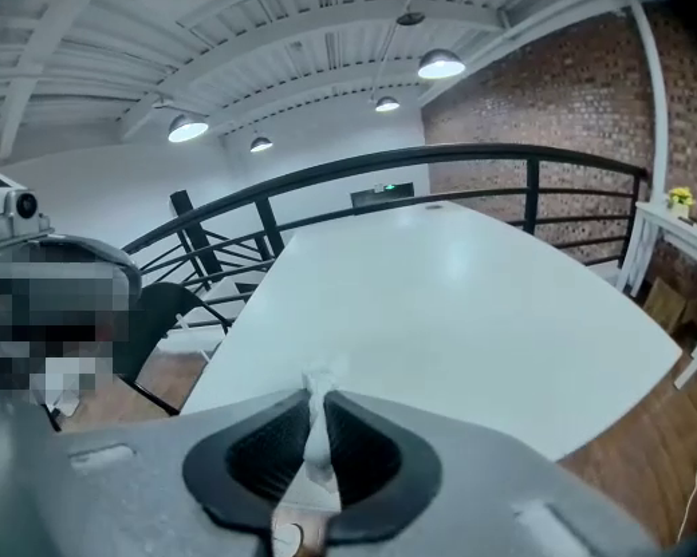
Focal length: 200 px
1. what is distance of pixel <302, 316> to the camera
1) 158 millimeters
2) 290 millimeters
2
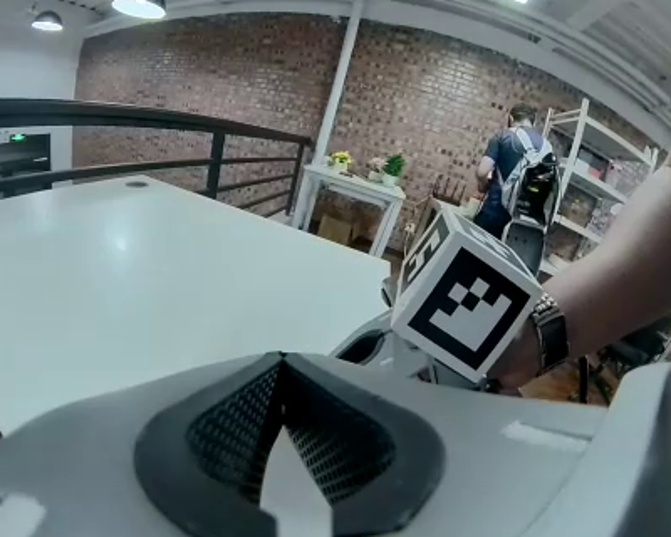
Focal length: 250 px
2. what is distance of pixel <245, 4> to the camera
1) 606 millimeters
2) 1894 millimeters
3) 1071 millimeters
2
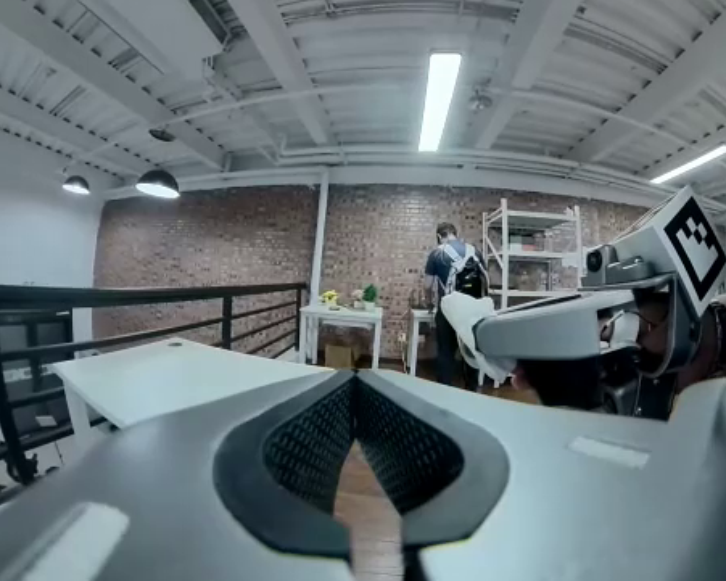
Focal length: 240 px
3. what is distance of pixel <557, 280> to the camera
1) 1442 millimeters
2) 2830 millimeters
2
